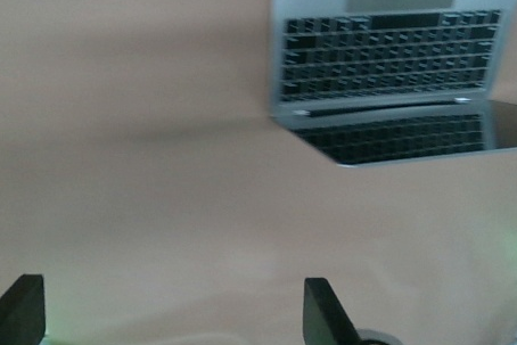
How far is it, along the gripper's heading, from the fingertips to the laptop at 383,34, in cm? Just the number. 36.6
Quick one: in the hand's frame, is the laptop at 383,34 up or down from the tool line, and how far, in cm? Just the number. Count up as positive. 13.0
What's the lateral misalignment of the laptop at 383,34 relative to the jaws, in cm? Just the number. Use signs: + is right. 22.0
